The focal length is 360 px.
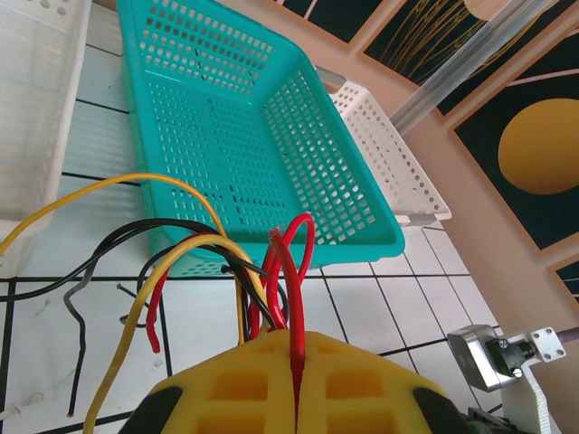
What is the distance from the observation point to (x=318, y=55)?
658mm

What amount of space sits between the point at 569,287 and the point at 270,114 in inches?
23.15

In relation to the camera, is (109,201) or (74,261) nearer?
(74,261)

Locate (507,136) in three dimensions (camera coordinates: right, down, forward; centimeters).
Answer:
(43.9, -16.4, 70.7)

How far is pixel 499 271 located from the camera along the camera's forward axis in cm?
69.5

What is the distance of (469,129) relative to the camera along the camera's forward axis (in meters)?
0.767

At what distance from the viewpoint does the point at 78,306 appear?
0.257 metres

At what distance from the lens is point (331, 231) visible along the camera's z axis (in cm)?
42.5

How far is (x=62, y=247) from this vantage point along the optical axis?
273mm

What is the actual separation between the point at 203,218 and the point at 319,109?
0.215 m

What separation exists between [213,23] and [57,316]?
0.373 meters

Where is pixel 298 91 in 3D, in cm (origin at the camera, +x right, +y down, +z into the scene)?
(1.4, -17.6, 49.4)

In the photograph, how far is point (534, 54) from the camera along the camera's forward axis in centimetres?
68.3

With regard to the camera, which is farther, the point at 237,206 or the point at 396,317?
the point at 396,317

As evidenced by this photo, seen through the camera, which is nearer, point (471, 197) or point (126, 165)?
point (126, 165)

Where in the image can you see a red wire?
(293, 274)

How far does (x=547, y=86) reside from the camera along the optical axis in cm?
66.3

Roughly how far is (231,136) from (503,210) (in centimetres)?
55.8
